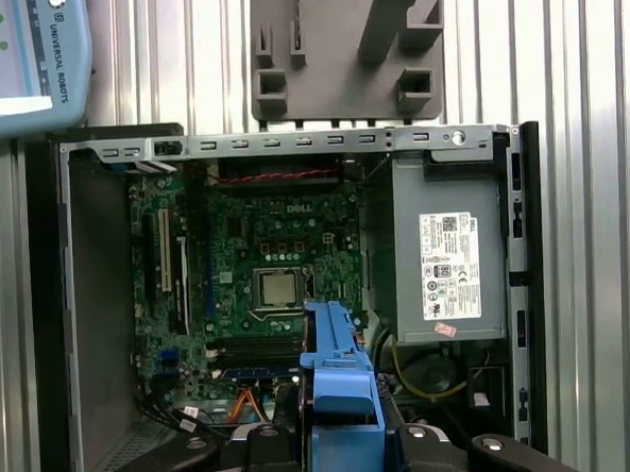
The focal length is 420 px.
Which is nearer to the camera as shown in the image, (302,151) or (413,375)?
(302,151)

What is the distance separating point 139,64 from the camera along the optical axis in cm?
45.5

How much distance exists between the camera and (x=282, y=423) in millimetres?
121

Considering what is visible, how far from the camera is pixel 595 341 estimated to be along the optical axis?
0.468m

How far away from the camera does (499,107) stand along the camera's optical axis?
18.27 inches

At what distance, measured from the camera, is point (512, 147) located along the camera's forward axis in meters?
0.298

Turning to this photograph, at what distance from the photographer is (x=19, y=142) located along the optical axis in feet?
1.495

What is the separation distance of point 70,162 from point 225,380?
0.264 m

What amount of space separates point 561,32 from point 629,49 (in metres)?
0.077

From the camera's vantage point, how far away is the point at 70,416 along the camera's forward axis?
293 millimetres

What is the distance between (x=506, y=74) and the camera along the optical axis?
0.464 m

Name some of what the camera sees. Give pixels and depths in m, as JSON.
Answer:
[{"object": "main circuit board", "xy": [267, 276], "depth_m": 0.442}, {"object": "grey metal box", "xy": [446, 265], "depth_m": 0.307}, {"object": "blue rails", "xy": [335, 366], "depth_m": 0.144}]

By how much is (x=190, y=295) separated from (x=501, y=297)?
10.13 inches

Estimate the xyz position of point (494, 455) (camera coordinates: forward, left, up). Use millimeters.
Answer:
(101, -44, -53)

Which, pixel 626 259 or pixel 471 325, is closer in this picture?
pixel 471 325

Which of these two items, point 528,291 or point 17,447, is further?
point 17,447

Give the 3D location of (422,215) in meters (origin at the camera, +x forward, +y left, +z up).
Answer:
(0.307, -0.078, 0.015)

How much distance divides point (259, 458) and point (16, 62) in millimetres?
495
